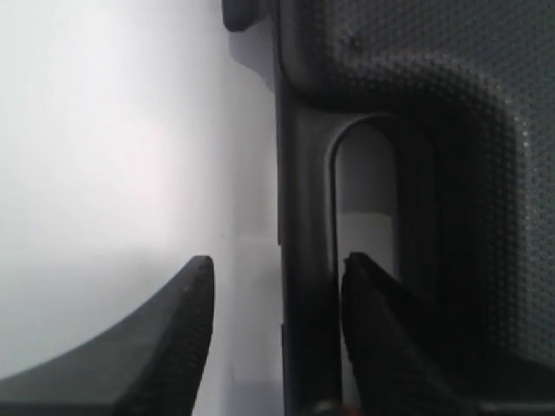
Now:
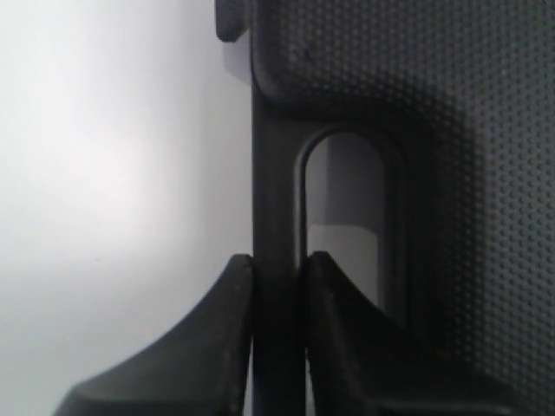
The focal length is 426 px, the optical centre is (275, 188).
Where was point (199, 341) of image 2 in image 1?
on the gripper
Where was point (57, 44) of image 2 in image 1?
out of view
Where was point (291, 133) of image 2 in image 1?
moved
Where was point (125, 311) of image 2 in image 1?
out of view
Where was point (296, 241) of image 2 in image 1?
moved
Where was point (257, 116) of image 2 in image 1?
moved
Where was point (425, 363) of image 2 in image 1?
on the gripper
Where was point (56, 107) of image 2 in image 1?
out of view
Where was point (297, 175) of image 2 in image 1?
moved
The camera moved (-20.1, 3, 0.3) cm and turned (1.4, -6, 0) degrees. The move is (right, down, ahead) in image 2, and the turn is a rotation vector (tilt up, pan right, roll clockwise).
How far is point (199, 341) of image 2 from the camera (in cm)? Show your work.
Same point in image 1: it moves with the camera, so can't triangulate
Depth by eye ≈ 7.2 cm
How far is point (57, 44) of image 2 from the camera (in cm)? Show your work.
Same point in image 1: out of view, so can't triangulate
Depth by eye ≈ 14.9 cm
